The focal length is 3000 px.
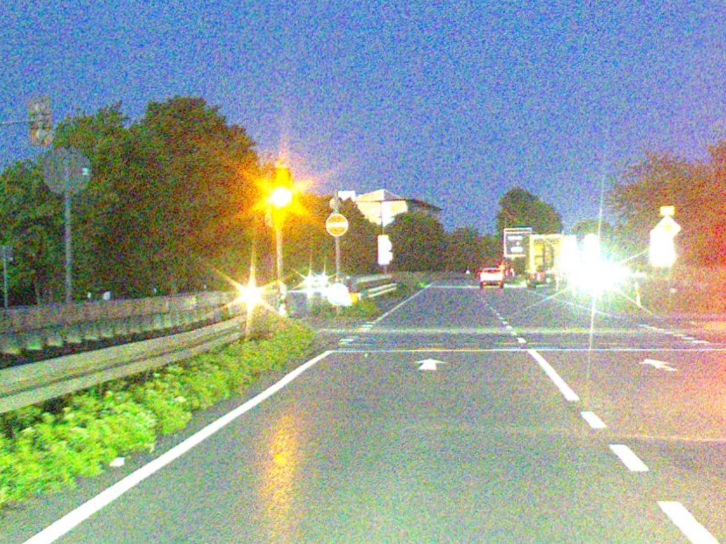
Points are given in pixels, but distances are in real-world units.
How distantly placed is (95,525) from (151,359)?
12088mm

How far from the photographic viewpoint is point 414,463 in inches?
875

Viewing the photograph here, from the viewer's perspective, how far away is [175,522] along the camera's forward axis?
675 inches

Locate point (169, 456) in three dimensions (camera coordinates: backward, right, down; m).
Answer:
(-23.13, -1.49, 1.41)

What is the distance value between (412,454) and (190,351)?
9902 mm

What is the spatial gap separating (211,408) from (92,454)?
22.7ft

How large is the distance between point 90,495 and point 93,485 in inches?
26.6

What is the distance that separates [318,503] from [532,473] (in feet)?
9.94

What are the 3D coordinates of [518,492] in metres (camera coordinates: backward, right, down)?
(-19.56, 1.01, 1.43)

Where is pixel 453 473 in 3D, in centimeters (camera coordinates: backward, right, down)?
(-2133, 64, 143)

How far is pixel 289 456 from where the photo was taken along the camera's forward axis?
23096 millimetres

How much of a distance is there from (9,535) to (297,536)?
5.19ft

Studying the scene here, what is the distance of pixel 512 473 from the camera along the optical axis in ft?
70.1

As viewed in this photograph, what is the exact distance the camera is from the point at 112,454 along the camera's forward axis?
2067cm

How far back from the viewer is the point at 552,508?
18367 millimetres

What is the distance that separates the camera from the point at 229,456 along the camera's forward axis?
23.0 metres

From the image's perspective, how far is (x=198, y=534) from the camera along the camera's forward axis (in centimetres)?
1651

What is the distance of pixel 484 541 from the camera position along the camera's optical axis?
16146mm
